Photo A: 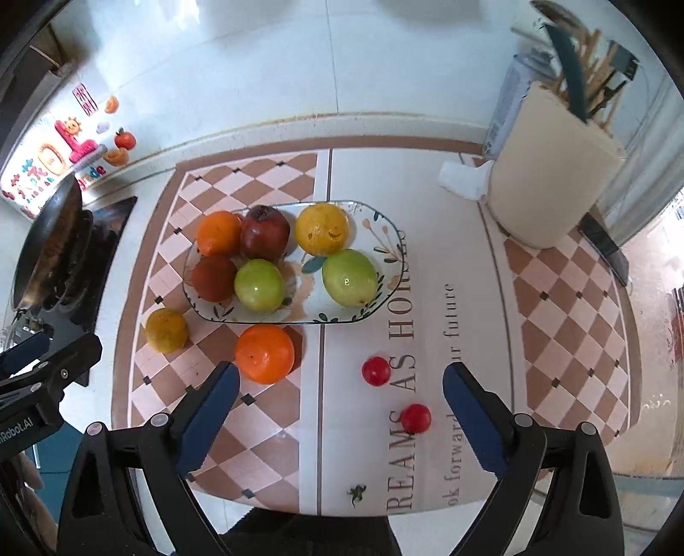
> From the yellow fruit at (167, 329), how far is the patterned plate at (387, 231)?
289 mm.
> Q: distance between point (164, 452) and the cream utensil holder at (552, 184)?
378 mm.
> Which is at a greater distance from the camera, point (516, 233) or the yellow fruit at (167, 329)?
Point (516, 233).
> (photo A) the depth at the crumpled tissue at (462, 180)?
349 mm.
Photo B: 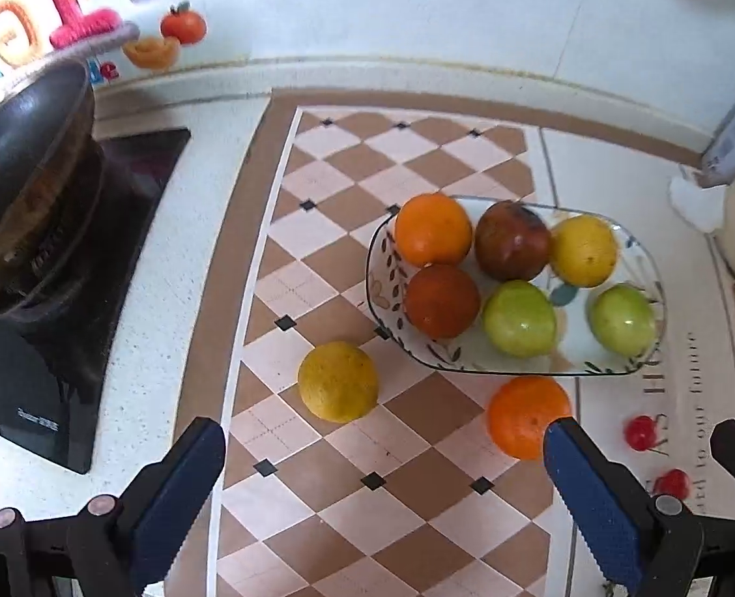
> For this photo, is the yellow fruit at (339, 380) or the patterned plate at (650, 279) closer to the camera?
The yellow fruit.
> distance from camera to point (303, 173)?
394 mm.
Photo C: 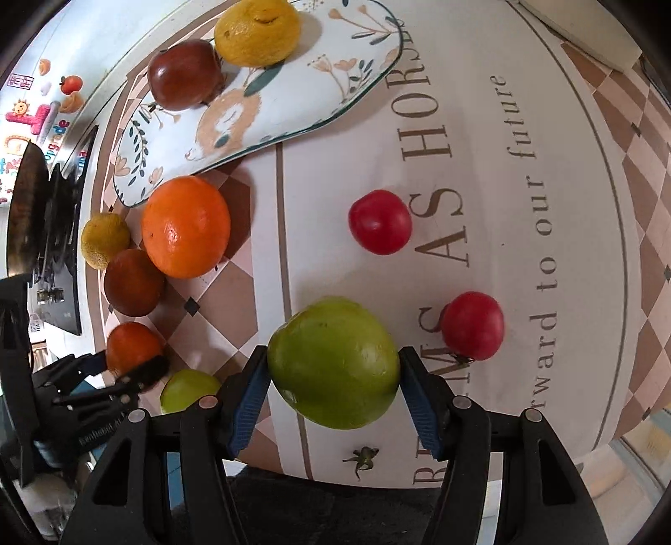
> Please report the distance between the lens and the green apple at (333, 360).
90 mm.
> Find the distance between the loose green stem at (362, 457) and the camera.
139 mm.
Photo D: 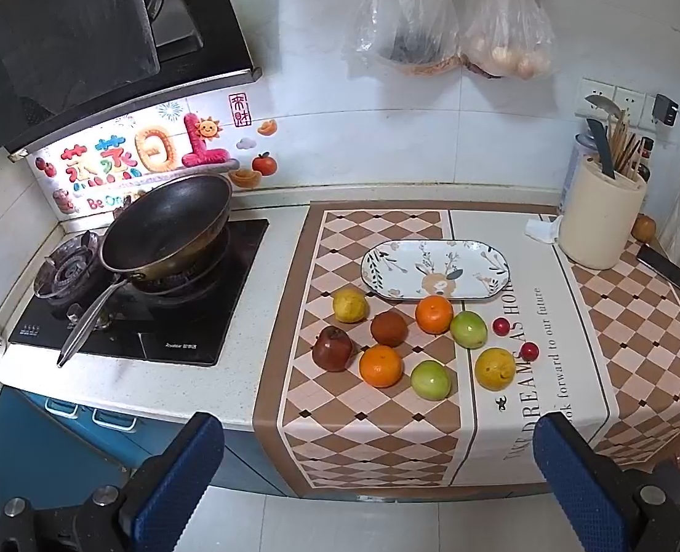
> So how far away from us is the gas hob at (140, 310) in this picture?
729 mm.
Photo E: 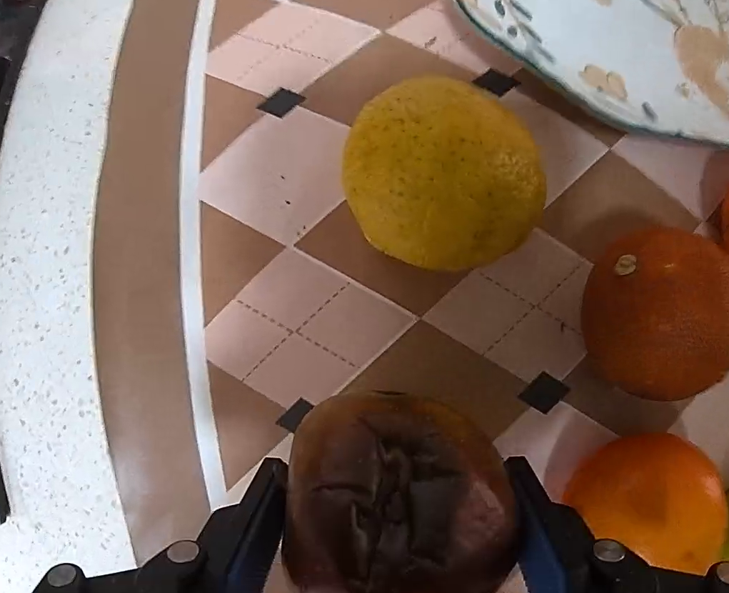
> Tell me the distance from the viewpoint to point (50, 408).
153 mm.
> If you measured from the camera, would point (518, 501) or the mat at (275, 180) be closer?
Point (518, 501).
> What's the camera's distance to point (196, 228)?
155 mm.
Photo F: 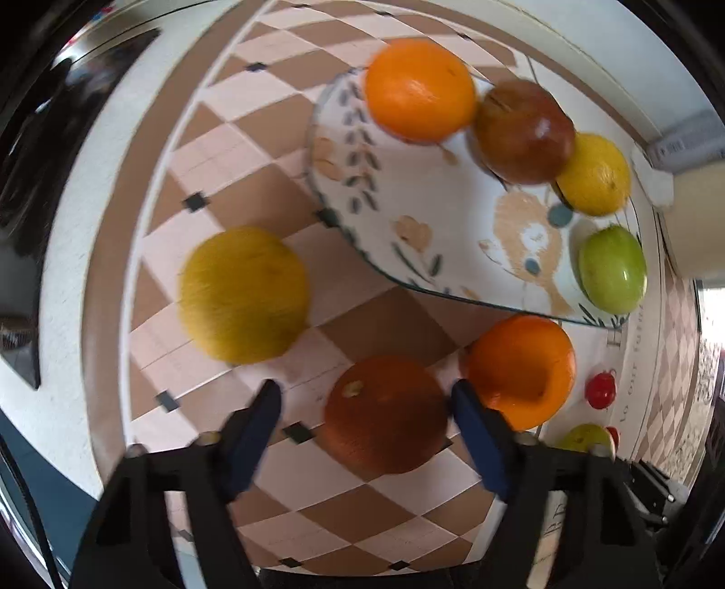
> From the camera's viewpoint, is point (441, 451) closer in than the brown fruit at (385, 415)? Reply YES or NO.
NO.
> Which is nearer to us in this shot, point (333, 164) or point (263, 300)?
Point (263, 300).
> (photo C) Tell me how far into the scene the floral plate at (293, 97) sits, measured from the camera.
134 mm.
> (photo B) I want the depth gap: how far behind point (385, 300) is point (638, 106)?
77 mm.
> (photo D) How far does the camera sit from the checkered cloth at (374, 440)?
516 mm.
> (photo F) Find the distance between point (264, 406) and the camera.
91 mm.
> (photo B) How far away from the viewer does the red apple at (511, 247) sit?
285 mm.
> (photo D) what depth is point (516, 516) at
960 mm.
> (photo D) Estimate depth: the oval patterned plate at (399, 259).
735 mm.
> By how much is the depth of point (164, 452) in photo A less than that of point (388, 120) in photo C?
73 mm.
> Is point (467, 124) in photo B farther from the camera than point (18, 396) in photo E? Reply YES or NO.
YES.
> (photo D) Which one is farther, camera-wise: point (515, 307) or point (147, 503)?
Point (515, 307).
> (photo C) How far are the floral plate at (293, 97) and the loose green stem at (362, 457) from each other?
237 mm.
